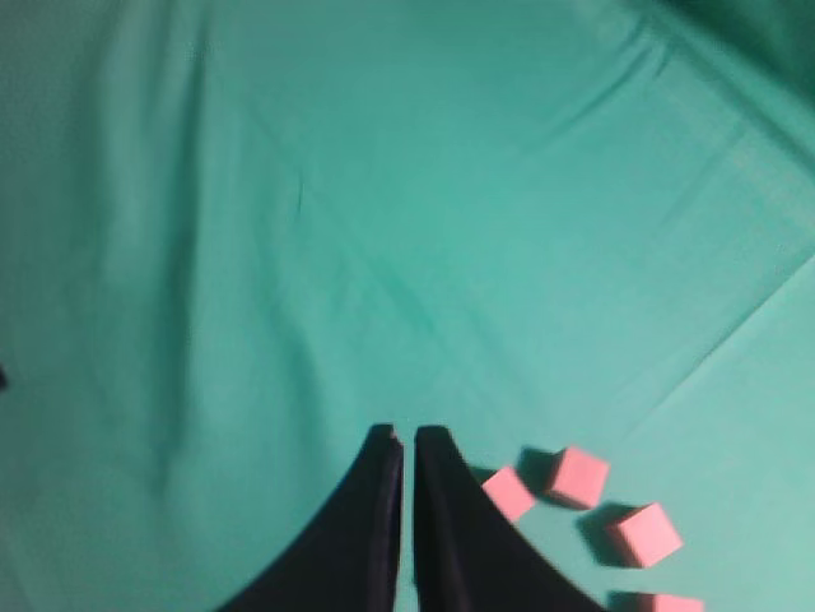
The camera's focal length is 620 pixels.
How wide does the cube located at (x=578, y=481) measure? [cm] Number only.
3.5
